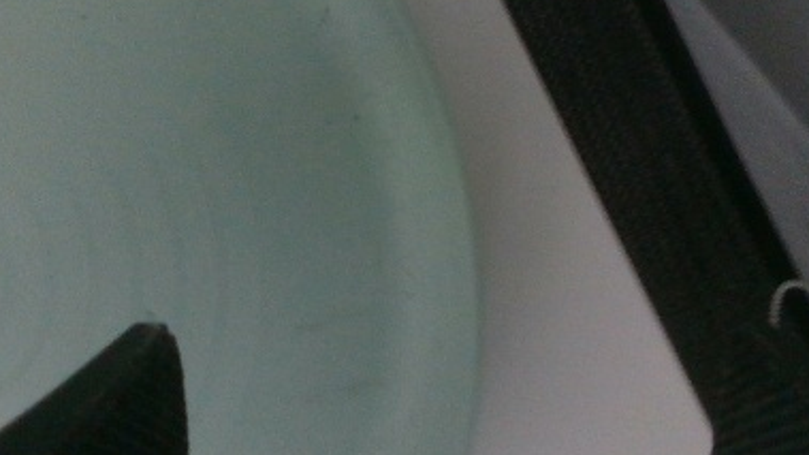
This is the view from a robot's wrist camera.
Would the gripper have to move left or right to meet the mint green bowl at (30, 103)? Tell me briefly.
To line up with the mint green bowl at (30, 103), the gripper must shift left.
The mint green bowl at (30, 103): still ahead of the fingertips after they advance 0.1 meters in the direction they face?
No.
